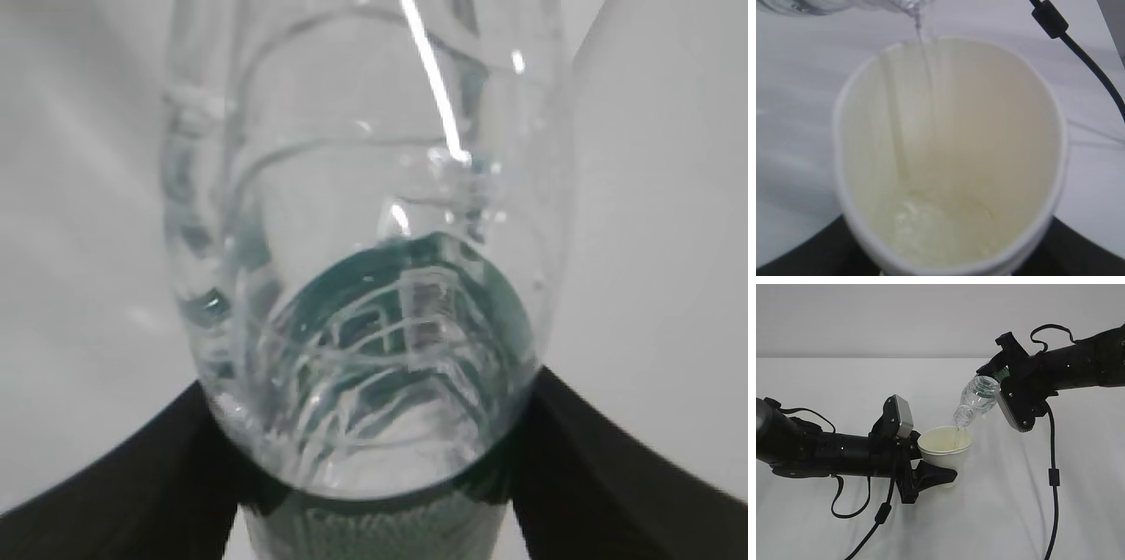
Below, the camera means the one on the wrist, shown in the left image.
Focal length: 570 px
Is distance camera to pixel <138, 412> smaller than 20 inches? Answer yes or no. Yes
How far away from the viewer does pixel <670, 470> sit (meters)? About 0.078 meters
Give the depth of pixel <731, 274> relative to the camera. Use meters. About 0.373 meters
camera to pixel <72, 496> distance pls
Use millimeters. About 70 millimeters
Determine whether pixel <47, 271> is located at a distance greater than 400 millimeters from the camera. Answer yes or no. No
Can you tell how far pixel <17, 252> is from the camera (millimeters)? About 198 millimeters
